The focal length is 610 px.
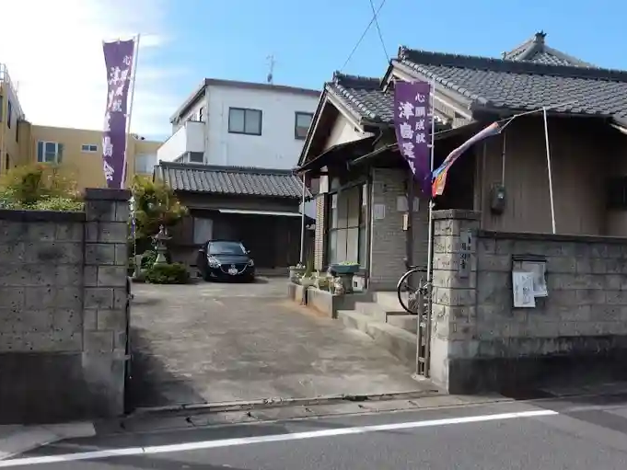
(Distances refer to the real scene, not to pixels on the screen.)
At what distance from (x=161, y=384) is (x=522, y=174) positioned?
732cm

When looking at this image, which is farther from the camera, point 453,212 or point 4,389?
point 453,212

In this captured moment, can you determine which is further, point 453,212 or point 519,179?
point 519,179

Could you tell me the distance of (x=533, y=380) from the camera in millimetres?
8152

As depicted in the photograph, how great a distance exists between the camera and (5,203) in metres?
8.66

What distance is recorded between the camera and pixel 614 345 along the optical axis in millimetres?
8657

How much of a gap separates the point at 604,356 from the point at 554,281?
54.0 inches

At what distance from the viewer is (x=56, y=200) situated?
31.8ft

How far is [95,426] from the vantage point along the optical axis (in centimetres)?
614

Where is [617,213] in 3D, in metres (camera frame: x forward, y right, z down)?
(11.46, 5.69, -0.40)

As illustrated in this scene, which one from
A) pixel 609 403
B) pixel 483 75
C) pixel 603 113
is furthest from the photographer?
pixel 483 75

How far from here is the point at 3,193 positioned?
10.2 meters

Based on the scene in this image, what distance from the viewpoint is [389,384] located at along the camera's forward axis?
7.88 meters

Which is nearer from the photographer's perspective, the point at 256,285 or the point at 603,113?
the point at 603,113

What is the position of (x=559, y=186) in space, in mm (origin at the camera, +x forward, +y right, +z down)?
(11338, 4557, -905)

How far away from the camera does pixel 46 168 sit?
19421 millimetres

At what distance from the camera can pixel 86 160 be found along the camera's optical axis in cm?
3913

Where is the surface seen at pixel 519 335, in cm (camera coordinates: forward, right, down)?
(810, 273, 133)

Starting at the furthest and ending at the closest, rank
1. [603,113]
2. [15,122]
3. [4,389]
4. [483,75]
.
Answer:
1. [15,122]
2. [483,75]
3. [603,113]
4. [4,389]

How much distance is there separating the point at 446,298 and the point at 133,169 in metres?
36.9

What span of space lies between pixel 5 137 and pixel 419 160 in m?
29.0

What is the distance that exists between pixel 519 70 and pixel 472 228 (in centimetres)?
876

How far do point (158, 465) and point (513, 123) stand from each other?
8.57m
